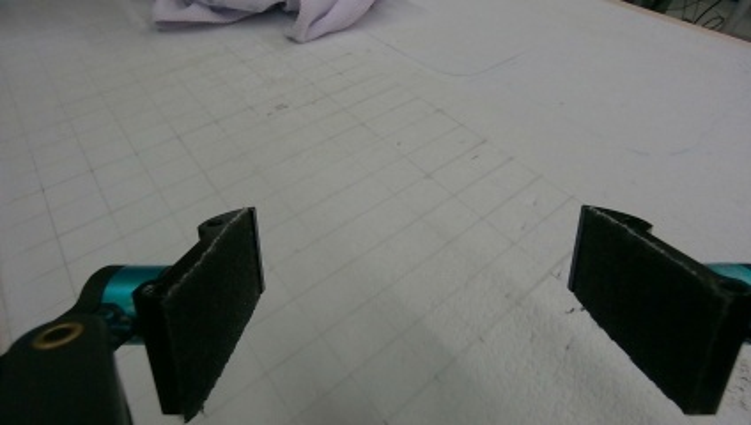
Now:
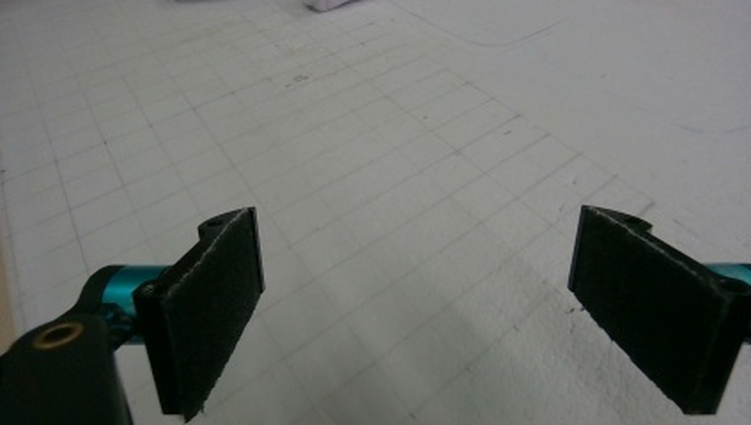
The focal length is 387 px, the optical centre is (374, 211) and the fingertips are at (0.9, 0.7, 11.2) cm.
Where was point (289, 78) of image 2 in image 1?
[270, 107]
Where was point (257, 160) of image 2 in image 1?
[240, 186]
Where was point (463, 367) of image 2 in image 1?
[432, 377]
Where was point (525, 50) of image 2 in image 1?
[491, 79]
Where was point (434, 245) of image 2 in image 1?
[407, 263]
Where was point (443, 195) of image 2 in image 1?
[415, 217]
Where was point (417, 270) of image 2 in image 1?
[390, 287]
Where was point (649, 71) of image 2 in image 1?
[603, 99]
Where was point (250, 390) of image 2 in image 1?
[235, 403]
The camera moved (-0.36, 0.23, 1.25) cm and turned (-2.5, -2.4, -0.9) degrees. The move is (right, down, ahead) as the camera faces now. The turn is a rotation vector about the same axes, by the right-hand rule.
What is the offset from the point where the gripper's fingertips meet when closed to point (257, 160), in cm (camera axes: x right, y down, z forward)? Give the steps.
In image 1: (240, 186)
Lens distortion: small
With the camera's turn undone = (240, 186) rotated by (2.5, 2.4, 0.9) degrees = (258, 167)
Parallax in y = 167 - 160 = 7 px, too small to triangulate
Depth ≈ 18.4 cm
Right of the camera = (x - centre x) × depth / focal length = (257 - 374) × 18.4 / 387 = -5.6 cm
Down from the camera = (y - centre y) × depth / focal length = (160 - 211) × 18.4 / 387 = -2.4 cm
From the fingertips = (right, down, depth) - fingertips = (-5.6, -2.4, 18.4) - (0.9, 0.7, 11.2) = (-6.5, -3.1, 7.2) cm
Between the fingers? no
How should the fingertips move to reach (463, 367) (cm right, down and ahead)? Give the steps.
In image 1: (432, 377)
Lens distortion: small
With the camera's turn undone = (432, 377) rotated by (2.5, 2.4, 0.9) degrees = (445, 359)
Parallax in x = 445 - 463 = -18 px
Pixels from centre = 445 - 374 = 71 px
Depth = (focal length × move right - pixels from centre × move ahead) / parallax = (387 × (-0.36) - 71 × 1.25) / (-18) = (-139.32 - 88.75) / (-18) = -228.07 / (-18) = 12.7 cm
Right of the camera = (x - centre x) × depth / focal length = (463 - 374) × 12.7 / 387 = 2.9 cm
Down from the camera = (y - centre y) × depth / focal length = (367 - 211) × 12.7 / 387 = 5.1 cm
From the fingertips = (right, down, depth) - fingertips = (2.9, 5.1, 12.7) - (0.9, 0.7, 11.2) = (2.0, 4.4, 1.5) cm
Between the fingers? no
